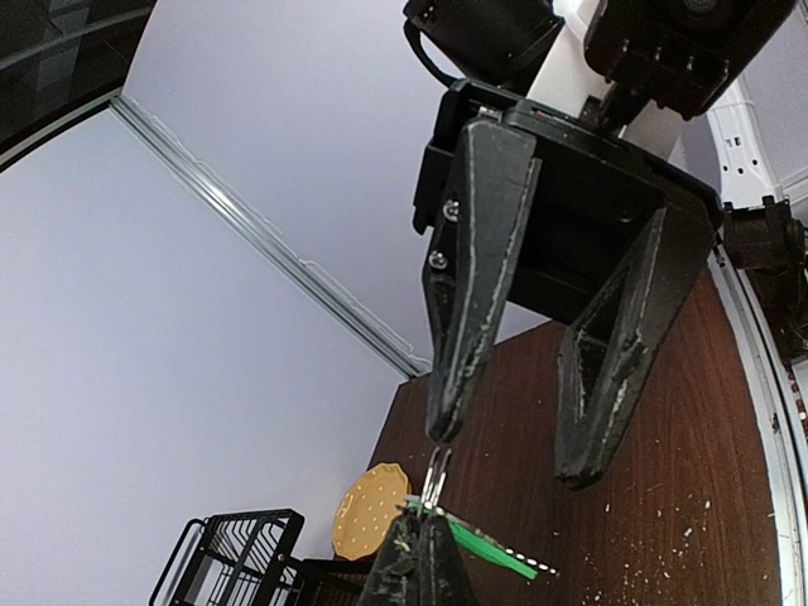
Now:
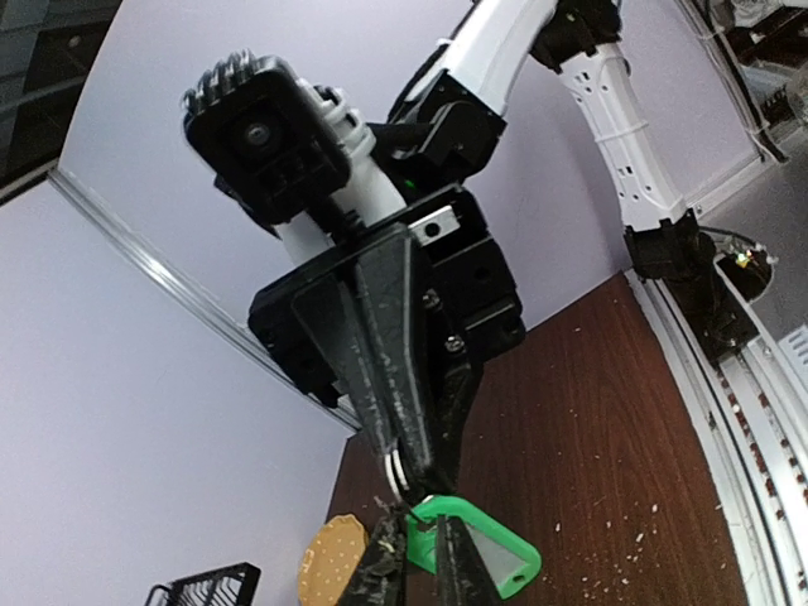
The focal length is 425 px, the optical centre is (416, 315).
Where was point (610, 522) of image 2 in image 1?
[661, 510]
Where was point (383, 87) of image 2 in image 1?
hidden
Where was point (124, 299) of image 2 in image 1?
[184, 228]
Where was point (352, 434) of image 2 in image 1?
[405, 381]
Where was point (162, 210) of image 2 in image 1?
[229, 140]
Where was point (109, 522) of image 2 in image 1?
[151, 452]
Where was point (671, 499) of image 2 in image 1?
[724, 498]
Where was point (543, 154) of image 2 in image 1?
hidden
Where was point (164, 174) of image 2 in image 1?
[234, 104]
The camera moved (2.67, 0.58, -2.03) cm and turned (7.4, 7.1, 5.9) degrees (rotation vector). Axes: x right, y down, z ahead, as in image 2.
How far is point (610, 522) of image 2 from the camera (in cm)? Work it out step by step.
Same point in image 1: (661, 510)
Lens distortion: too large to triangulate
Depth ≈ 37.9 cm
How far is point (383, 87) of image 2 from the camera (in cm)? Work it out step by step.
Same point in image 1: hidden, so can't triangulate
Depth ≈ 55.8 cm
